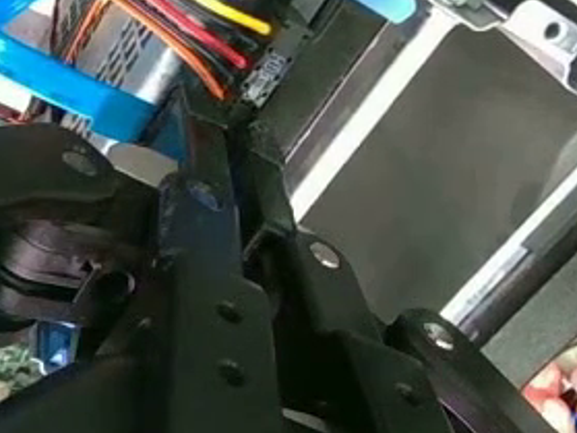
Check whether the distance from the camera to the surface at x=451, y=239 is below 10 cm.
no
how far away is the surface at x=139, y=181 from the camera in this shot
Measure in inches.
4.9 in
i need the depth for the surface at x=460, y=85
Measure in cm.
23.9 cm
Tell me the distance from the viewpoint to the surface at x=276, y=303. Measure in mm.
124 mm
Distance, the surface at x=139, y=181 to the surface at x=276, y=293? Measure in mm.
27 mm
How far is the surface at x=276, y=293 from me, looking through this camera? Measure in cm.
12.5 cm
